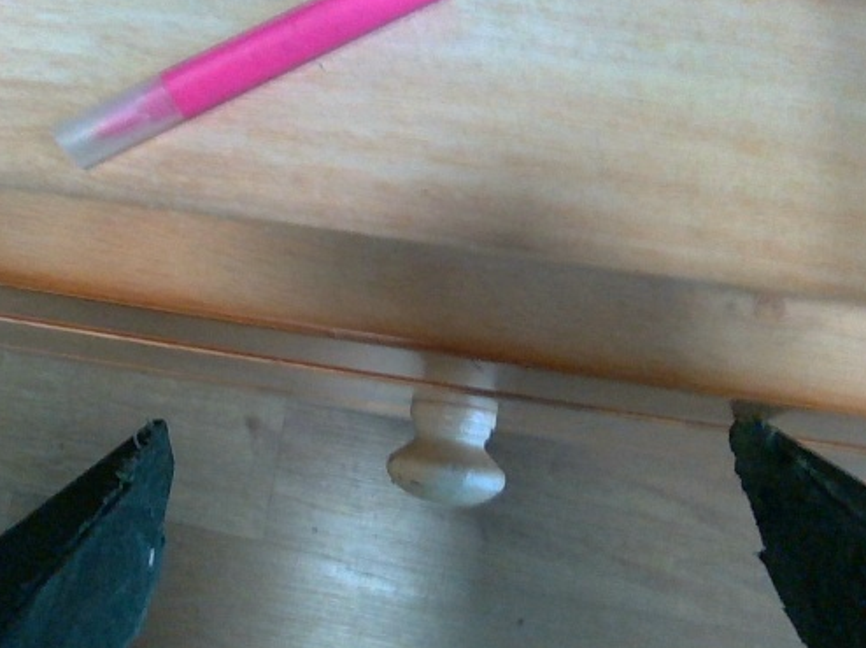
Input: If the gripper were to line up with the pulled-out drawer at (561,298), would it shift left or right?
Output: right
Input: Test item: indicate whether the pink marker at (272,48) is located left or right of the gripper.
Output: left
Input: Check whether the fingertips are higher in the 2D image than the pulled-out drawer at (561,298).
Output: no
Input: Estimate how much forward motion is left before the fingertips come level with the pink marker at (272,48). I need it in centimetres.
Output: 13.5
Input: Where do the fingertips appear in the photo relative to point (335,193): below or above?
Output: below
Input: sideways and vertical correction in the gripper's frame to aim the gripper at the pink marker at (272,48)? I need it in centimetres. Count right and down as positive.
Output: (-4.2, -2.6)
